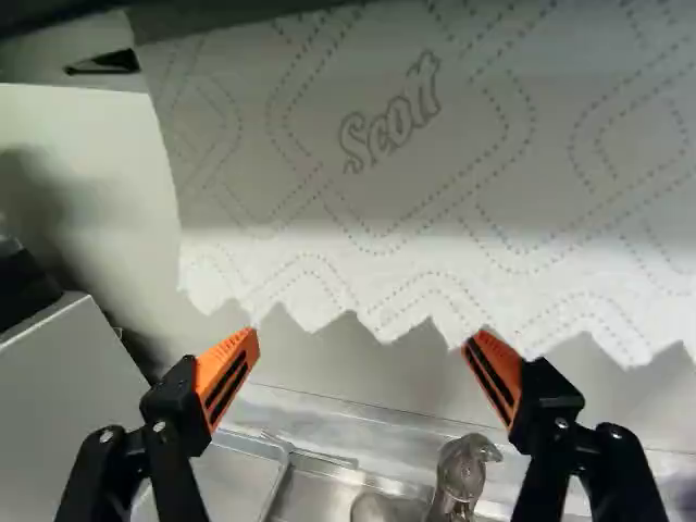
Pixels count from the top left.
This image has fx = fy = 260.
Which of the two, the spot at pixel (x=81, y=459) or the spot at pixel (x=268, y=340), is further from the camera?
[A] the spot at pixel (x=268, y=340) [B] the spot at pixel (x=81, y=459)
A
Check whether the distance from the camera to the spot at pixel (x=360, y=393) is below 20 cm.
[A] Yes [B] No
B
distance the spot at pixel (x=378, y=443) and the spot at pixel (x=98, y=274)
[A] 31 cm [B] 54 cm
B
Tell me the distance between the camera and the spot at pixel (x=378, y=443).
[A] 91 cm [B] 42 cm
B
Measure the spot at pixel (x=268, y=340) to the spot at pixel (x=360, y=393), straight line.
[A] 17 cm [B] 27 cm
A
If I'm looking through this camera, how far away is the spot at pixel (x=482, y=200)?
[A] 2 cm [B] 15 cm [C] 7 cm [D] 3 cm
C
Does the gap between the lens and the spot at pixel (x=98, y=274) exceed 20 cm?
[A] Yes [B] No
A
